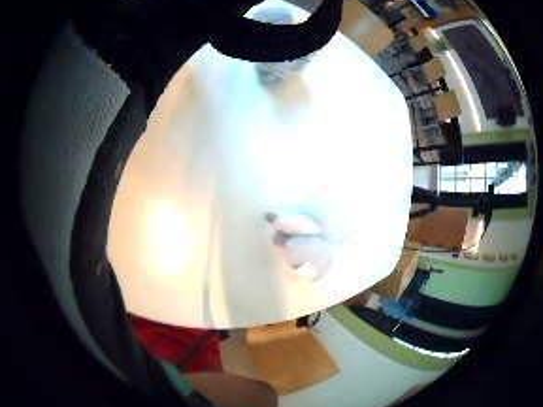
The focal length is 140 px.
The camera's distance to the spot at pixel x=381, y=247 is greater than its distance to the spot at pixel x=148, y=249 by 16.7 cm.
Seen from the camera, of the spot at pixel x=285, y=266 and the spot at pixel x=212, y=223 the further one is the spot at pixel x=285, y=266.
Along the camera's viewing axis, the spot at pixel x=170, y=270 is 17.2 cm out.
